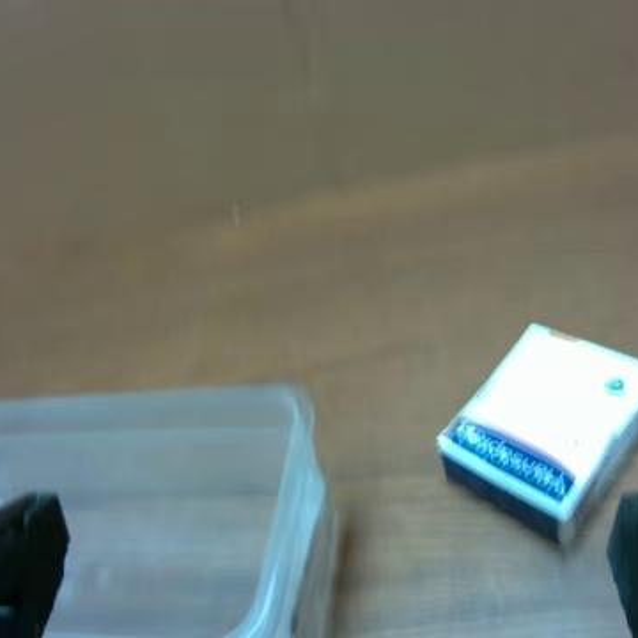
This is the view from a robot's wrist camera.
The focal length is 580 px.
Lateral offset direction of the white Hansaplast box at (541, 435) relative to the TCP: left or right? right
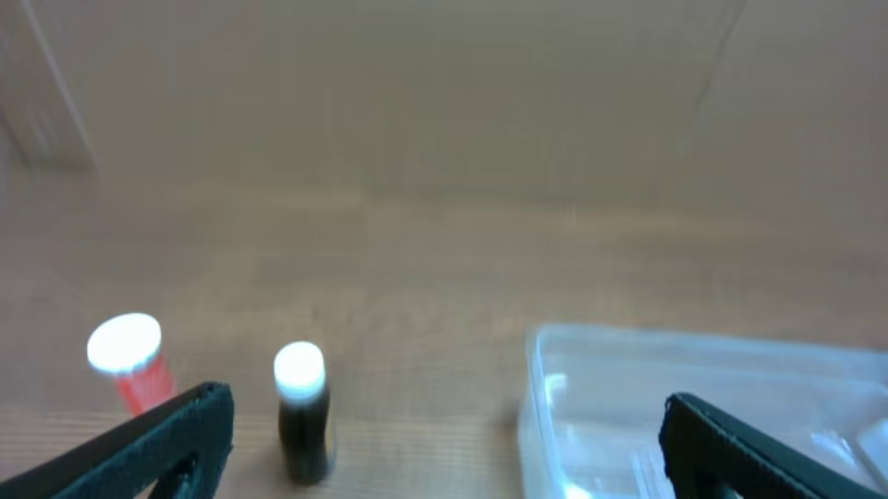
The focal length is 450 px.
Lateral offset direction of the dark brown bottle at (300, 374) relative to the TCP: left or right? left
